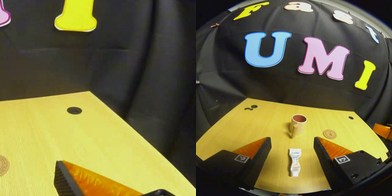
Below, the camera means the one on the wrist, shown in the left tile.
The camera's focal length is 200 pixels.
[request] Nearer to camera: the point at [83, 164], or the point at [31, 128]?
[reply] The point at [83, 164]
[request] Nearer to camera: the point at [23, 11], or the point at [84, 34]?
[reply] The point at [23, 11]
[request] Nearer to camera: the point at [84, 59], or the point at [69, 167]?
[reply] The point at [69, 167]
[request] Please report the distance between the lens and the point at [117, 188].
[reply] 117 mm
